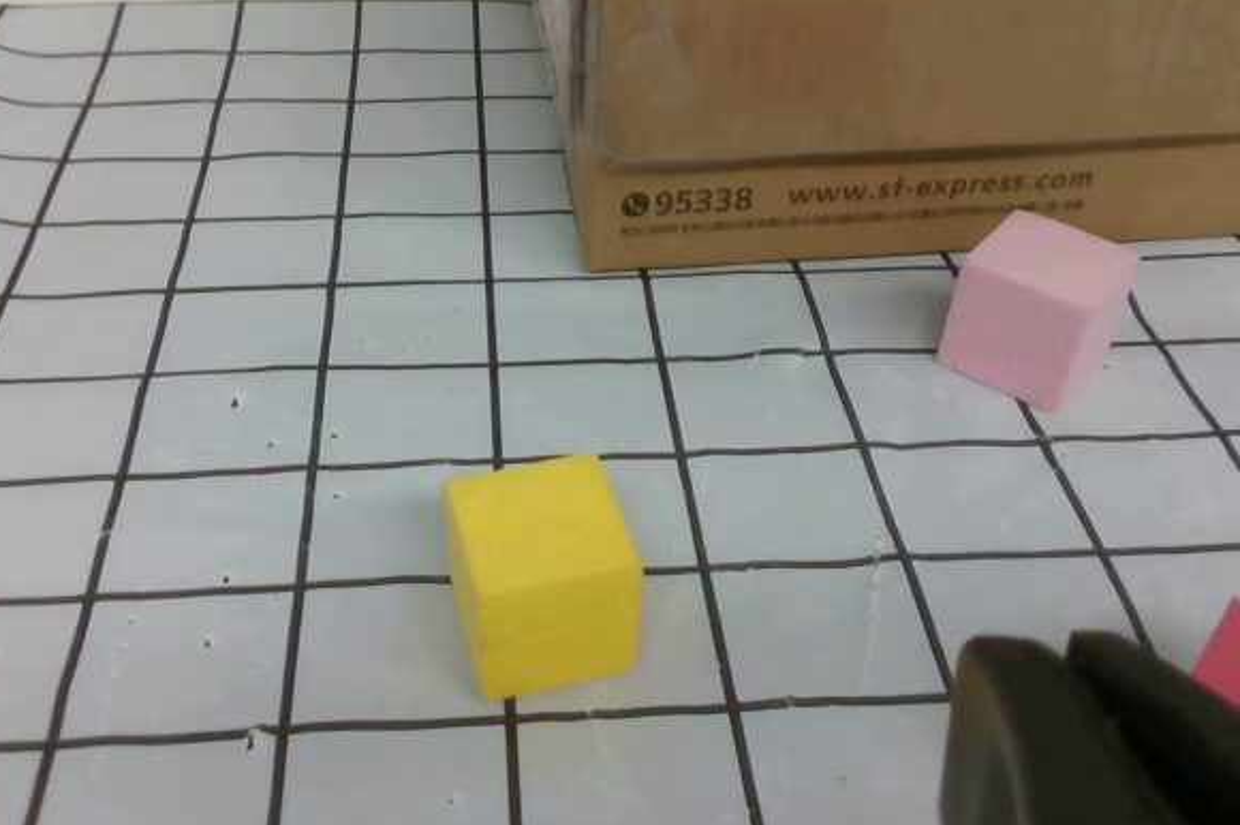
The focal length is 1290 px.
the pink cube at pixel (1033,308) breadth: 1.8 inches
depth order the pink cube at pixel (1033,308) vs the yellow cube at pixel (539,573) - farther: The pink cube
